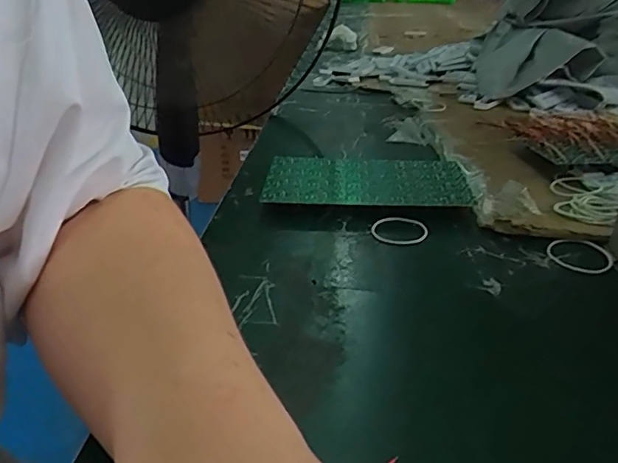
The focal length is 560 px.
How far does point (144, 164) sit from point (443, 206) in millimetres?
247

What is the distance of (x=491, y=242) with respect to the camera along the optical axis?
16.62 inches

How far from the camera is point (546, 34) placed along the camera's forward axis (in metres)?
0.826

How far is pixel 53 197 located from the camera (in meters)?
0.264

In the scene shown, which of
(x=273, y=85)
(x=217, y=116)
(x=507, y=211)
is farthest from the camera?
(x=217, y=116)

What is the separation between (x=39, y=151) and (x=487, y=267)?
0.976ft

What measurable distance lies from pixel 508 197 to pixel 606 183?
10.2 centimetres

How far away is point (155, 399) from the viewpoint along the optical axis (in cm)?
17.1

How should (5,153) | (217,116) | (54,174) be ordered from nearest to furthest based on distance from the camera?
(5,153) < (54,174) < (217,116)

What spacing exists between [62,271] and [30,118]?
0.076 metres

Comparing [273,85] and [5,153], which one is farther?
[273,85]

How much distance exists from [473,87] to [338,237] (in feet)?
1.551

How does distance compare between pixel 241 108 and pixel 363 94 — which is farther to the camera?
pixel 241 108

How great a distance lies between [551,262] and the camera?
1.306ft

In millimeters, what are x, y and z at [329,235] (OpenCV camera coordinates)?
(16, 3, 438)

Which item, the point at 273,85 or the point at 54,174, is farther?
the point at 273,85

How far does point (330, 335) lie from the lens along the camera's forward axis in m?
0.327

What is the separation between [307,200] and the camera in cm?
46.2

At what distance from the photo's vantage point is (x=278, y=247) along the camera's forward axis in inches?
16.70

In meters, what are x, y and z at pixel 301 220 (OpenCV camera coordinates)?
(-0.006, -0.009, 0.453)

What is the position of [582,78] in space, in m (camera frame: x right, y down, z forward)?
(0.353, -0.198, 0.719)

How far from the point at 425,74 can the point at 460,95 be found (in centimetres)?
8.9

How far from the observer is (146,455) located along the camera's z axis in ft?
0.513
